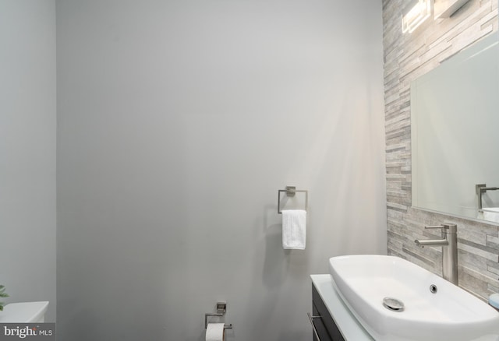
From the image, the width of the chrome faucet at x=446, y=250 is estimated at 0.2 m.
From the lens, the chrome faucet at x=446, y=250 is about 1.2 m away.
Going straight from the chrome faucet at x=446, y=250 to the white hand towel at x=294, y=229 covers 0.7 m.
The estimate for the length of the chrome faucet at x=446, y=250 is 0.3 m.
